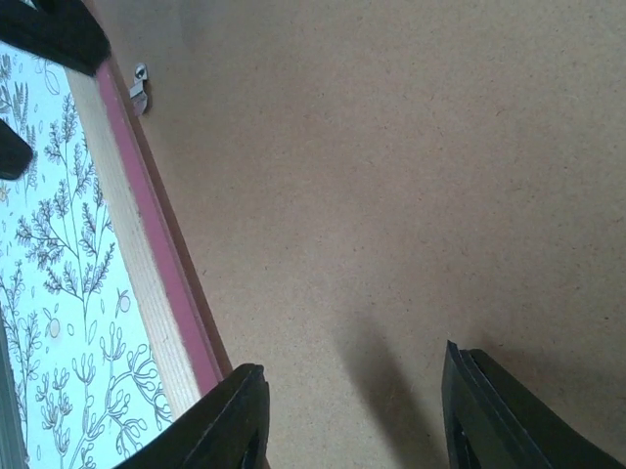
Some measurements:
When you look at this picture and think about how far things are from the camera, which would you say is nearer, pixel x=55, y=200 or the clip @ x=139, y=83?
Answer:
the clip @ x=139, y=83
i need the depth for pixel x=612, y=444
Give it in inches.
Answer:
3.1 in
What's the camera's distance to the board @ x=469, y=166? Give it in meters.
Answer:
0.100 m
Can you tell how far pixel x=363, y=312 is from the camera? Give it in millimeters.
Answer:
112 mm
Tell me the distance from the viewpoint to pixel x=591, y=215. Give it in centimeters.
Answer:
8.5 cm
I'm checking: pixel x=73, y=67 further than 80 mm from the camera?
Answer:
yes
